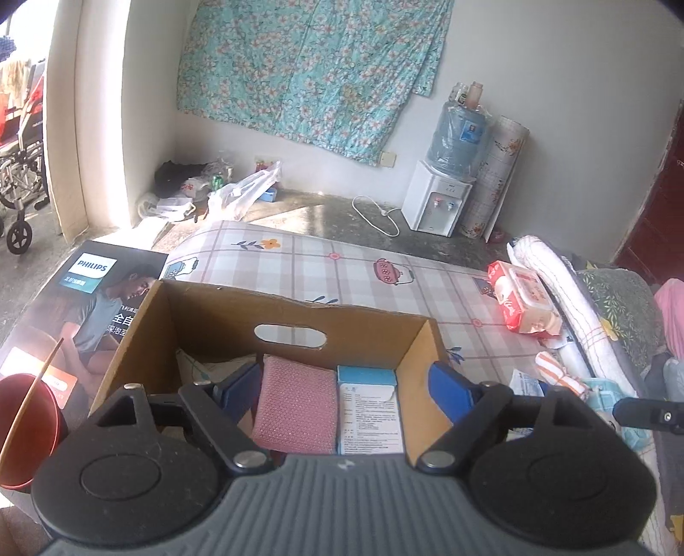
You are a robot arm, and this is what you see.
What's the spatial distance between the point at 501,290 and the point at 420,182 (millimetres)?
Answer: 1283
How far from the camera would you say the point at 420,182 is (millimetres)?
Answer: 1692
Looking at this photo, what's the depth of the point at 332,21 (millimetres)?
Answer: 1183
